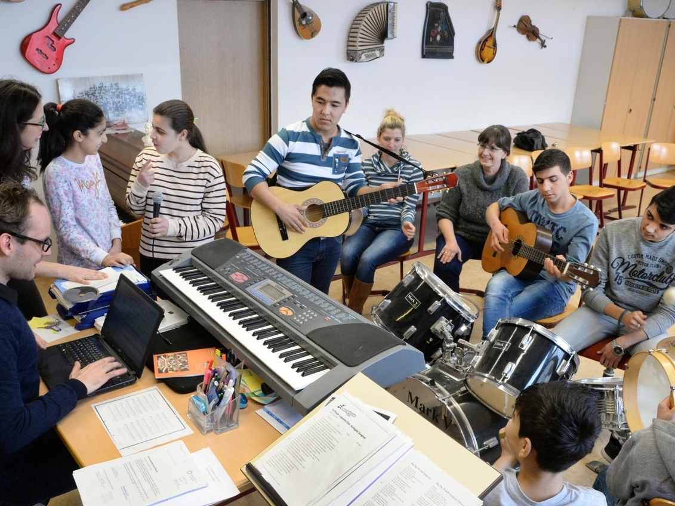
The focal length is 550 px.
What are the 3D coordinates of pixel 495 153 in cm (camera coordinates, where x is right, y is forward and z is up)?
(92, 323, 58)

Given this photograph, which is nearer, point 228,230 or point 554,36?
point 228,230

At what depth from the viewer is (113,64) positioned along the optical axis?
156 inches

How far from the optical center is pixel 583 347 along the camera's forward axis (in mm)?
2635

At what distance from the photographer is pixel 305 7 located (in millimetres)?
4725

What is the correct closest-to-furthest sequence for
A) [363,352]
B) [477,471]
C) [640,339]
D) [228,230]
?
[477,471], [363,352], [640,339], [228,230]

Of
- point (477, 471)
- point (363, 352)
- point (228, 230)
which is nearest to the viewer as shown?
point (477, 471)

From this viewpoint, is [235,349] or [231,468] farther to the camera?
[235,349]

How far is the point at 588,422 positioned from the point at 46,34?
384 cm

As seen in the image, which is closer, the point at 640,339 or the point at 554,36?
the point at 640,339

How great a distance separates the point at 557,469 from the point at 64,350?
146 centimetres

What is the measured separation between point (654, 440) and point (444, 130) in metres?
5.13

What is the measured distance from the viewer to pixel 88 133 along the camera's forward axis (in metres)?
2.28

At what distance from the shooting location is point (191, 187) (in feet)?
8.00

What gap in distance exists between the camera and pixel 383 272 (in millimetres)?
4484

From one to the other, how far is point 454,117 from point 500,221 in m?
3.47

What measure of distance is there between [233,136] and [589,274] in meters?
3.40

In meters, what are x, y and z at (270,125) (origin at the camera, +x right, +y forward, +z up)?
(-0.61, 5.08, 1.18)

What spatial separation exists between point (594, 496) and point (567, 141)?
17.4ft

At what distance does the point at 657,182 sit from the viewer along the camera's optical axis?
6.11 m

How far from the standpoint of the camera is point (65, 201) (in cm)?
226

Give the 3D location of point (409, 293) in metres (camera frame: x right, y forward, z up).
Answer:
(0.31, 2.42, -0.18)

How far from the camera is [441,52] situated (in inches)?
228
